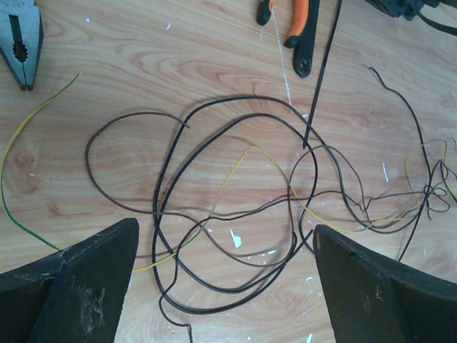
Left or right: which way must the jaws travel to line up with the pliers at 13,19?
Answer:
left
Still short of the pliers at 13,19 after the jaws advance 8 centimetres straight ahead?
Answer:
yep
